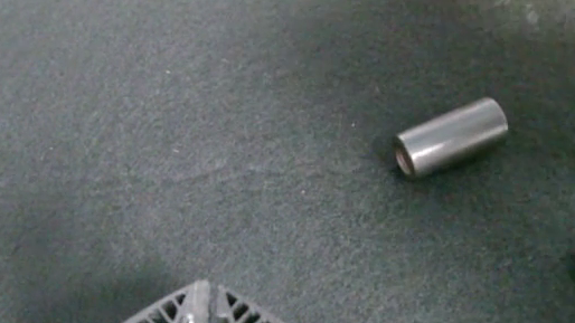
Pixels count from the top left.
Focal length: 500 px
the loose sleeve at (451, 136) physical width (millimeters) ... 17
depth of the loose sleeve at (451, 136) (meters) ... 0.171
